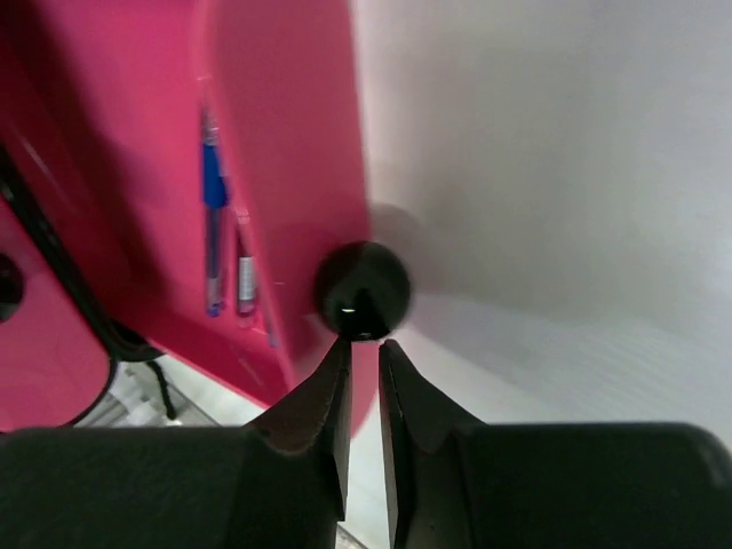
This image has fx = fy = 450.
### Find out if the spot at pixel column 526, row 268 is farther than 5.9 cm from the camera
Yes

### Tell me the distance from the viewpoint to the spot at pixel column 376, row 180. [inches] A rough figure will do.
About 5 in

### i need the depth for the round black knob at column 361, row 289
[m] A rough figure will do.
About 0.11 m

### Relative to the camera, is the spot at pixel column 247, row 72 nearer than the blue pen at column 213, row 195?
Yes

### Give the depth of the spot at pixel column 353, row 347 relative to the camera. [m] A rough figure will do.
About 0.14 m

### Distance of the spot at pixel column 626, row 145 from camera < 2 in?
No

